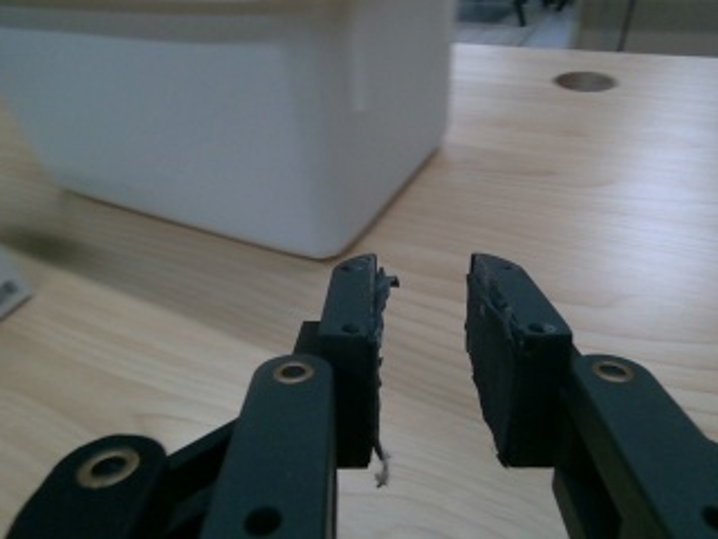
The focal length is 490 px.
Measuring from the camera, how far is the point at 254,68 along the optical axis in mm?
180

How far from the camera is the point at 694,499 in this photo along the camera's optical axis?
47mm

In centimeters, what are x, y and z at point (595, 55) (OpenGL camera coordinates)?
(22.1, 20.0, -44.1)

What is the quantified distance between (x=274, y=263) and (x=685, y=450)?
0.673ft

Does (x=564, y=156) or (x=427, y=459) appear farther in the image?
(x=564, y=156)

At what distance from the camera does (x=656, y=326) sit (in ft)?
0.604

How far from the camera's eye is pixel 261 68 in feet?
0.585

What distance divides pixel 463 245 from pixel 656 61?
12.74 inches

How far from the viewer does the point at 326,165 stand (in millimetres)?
203

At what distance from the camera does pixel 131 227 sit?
0.282 metres

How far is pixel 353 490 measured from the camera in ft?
0.488

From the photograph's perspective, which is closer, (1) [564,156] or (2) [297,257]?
(2) [297,257]

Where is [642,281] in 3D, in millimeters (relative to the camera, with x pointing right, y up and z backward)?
(123, -5, -204)

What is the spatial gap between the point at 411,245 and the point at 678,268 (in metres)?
0.121

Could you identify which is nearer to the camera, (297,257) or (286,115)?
(286,115)

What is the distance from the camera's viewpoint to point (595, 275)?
0.692ft

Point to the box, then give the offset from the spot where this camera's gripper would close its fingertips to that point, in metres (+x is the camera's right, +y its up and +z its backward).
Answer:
(214, 115), offset (-0.074, 0.070, -0.093)

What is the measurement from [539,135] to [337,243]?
17.8cm
